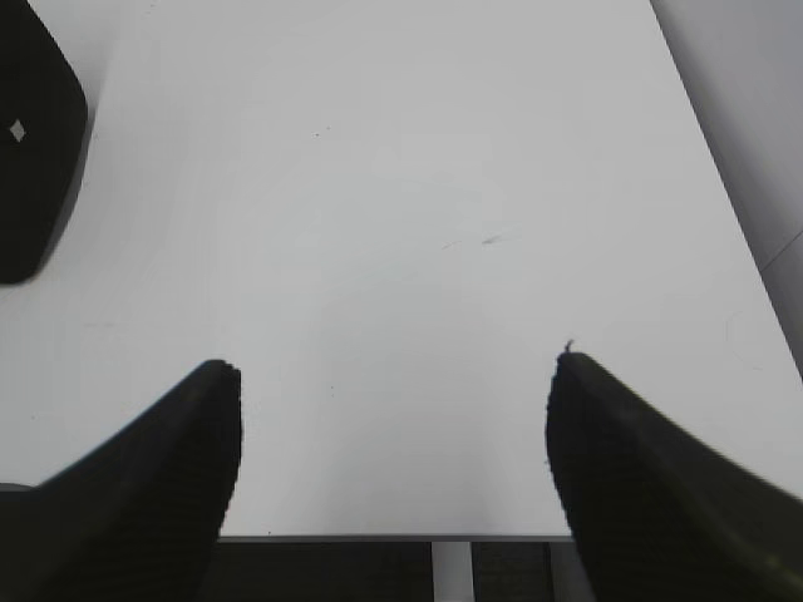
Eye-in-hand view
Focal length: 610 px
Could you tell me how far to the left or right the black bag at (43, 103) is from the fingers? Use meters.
From here, 0.213 meters left.
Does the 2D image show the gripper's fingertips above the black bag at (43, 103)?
No.
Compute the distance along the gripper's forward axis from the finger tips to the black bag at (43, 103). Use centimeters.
About 30.0 centimeters, forward only.
